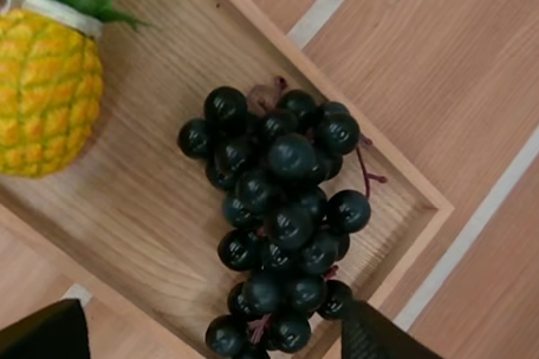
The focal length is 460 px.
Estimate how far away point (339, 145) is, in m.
0.21
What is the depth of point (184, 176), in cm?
24.0
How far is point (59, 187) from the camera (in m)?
0.23
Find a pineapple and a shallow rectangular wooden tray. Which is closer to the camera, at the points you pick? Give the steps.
Pineapple: at (20, 87), depth: about 16.7 cm
Shallow rectangular wooden tray: at (130, 223), depth: about 23.5 cm
Comparison: 16.7 < 23.5
Closer: pineapple
